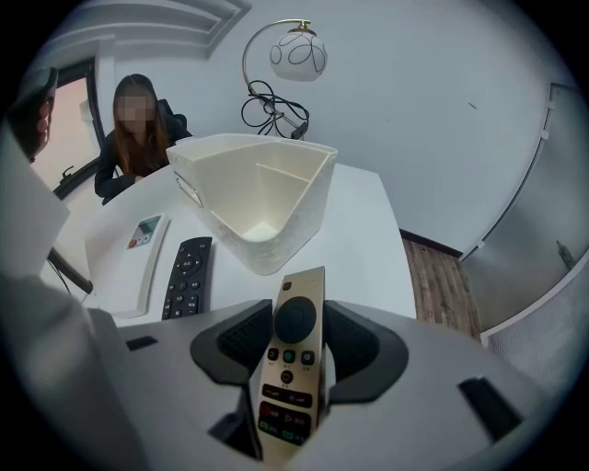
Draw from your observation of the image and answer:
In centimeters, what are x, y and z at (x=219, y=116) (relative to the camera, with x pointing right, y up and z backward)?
(-78.5, 117.9, -103.5)

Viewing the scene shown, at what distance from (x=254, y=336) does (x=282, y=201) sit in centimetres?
13.7

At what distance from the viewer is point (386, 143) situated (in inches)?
32.79

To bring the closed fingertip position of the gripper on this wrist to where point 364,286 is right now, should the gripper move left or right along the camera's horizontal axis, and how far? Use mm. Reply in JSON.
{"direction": "right", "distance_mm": 78}

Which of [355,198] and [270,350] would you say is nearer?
[270,350]

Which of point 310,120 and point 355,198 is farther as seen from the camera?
point 310,120

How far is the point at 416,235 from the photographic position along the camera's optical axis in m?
1.226

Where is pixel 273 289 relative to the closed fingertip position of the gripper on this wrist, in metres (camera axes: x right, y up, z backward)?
(-0.016, -0.001, -0.022)

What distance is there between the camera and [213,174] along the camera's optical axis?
0.380 feet

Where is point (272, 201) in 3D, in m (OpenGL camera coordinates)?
(-0.031, 0.041, -0.171)

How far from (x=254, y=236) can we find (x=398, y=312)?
19.1 cm

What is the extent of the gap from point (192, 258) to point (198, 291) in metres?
0.040

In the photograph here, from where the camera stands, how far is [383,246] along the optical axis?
179 mm

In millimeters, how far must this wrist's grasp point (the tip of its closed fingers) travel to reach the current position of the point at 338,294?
51

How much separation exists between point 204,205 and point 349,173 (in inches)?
15.26

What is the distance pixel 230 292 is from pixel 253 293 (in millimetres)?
24

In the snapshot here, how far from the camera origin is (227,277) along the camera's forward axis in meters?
0.134

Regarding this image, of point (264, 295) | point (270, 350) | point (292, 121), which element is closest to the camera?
point (270, 350)

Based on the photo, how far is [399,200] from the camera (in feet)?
3.508

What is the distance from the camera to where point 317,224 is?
17.3 centimetres

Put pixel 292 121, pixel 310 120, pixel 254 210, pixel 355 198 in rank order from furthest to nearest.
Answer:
1. pixel 310 120
2. pixel 292 121
3. pixel 355 198
4. pixel 254 210

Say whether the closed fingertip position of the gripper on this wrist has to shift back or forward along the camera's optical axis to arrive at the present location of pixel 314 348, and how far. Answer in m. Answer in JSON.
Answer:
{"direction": "back", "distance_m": 0.020}

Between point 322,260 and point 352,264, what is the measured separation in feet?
0.116

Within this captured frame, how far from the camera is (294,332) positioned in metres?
0.095

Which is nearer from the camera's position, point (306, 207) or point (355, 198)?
point (306, 207)

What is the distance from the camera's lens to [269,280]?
13.5 centimetres

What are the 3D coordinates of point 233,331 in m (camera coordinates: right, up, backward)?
(-0.034, -0.052, -0.061)
